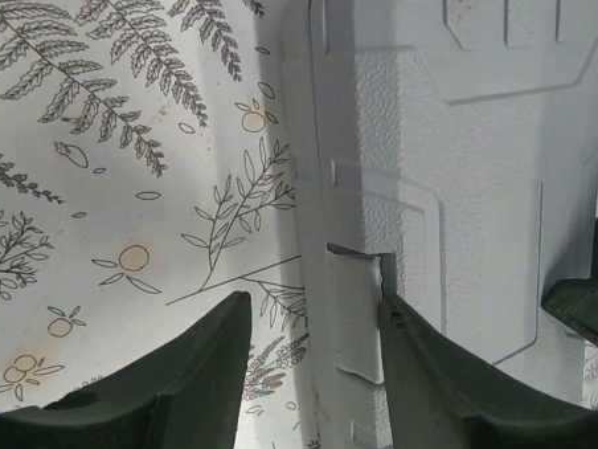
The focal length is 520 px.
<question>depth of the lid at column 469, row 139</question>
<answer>Approx. 15.0 cm.</answer>
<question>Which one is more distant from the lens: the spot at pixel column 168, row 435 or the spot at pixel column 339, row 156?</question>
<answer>The spot at pixel column 339, row 156.</answer>
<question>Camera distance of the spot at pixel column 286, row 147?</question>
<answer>Approx. 17.3 cm.</answer>
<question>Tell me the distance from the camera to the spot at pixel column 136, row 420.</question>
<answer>Approx. 6.3 cm.</answer>
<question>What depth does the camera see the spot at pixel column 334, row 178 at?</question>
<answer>Approx. 14.5 cm.</answer>
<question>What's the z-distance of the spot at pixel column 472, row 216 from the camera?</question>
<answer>Approx. 15.7 cm.</answer>
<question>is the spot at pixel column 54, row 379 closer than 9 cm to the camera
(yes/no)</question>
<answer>No.</answer>
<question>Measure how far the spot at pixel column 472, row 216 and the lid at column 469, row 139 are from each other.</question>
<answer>Approx. 2.4 cm.</answer>
